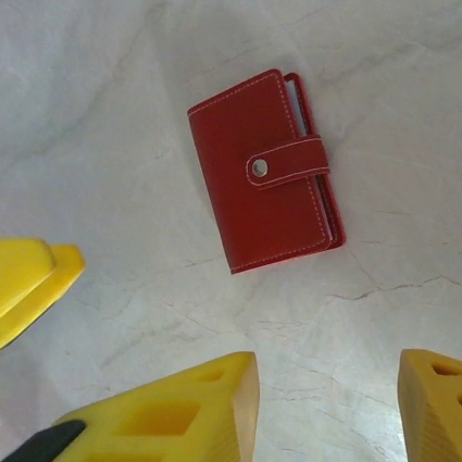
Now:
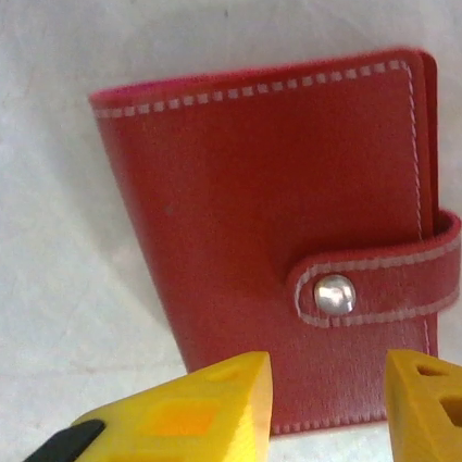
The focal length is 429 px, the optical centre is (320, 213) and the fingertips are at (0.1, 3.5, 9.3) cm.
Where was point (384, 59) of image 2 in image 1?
[267, 73]
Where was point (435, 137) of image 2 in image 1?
[302, 102]
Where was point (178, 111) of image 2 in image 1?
[208, 108]
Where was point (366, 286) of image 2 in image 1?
[272, 161]
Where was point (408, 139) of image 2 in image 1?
[280, 100]
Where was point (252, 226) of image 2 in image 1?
[232, 148]
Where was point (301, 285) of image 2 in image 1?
[247, 166]
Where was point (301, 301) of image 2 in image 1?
[248, 174]
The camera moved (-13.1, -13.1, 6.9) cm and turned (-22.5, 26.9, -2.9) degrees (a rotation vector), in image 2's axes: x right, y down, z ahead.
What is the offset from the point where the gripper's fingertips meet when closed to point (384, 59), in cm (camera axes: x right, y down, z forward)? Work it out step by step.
In image 1: (267, 73)
Lens distortion: small
Corrected for the turn = (267, 73) rotated by (22.5, -26.9, 2.9) degrees = (-9, -236)
Disparity in x = -9 - 384 = -393 px
Pixels from centre = -9 - 320 = -329 px
Depth = (focal length * move right - pixels from centre * move ahead) / disparity = (429 * (-13.1) - (-329) * 6.9) / (-393) = (-5619.9 - (-2270.1)) / (-393) = -3349.8 / (-393) = 8.5 cm
Right of the camera = (x - centre x) * depth / focal length = (384 - 320) * 8.5 / 429 = 1.3 cm
Down from the camera = (y - centre y) * depth / focal length = (59 - 213) * 8.5 / 429 = -3.1 cm
From the fingertips = (right, down, depth) - fingertips = (1.3, -3.1, 8.5) - (0.1, 3.5, 9.3) = (1.2, -6.6, -0.8) cm
Is that point where the fingertips would close? no
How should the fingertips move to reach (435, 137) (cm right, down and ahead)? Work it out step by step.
In image 1: (302, 102)
Lens distortion: small
Corrected for the turn = (302, 102) rotated by (22.5, -26.9, 2.9) degrees = (57, -161)
Disparity in x = 57 - 435 = -378 px
Pixels from centre = 57 - 320 = -263 px
Depth = (focal length * move right - pixels from centre * move ahead) / disparity = (429 * (-13.1) - (-263) * 6.9) / (-378) = (-5619.9 - (-1814.7)) / (-378) = -3805.2 / (-378) = 10.1 cm
Right of the camera = (x - centre x) * depth / focal length = (435 - 320) * 10.1 / 429 = 2.7 cm
Down from the camera = (y - centre y) * depth / focal length = (137 - 213) * 10.1 / 429 = -1.8 cm
From the fingertips = (right, down, depth) - fingertips = (2.7, -1.8, 10.1) - (0.1, 3.5, 9.3) = (2.6, -5.3, 0.8) cm
Is that point where the fingertips would close? no
